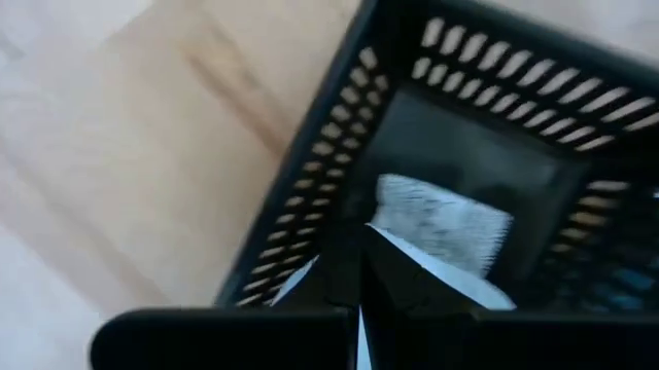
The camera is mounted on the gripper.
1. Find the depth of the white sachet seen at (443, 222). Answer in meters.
0.14 m
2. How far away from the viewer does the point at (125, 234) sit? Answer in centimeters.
15 cm
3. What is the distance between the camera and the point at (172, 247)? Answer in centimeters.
15 cm
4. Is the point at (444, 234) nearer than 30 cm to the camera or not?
yes
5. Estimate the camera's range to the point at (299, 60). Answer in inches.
6 in
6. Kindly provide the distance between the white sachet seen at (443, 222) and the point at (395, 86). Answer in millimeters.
60 mm
